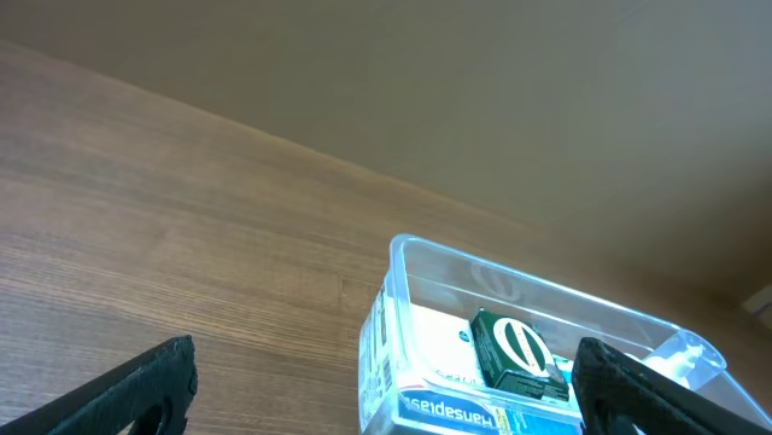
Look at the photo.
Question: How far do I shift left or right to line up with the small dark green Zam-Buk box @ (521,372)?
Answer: Right by 10.0 cm.

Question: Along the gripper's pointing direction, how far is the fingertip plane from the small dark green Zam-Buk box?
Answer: 13.9 cm.

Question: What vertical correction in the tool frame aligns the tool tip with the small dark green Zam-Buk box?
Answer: Down by 15.8 cm.

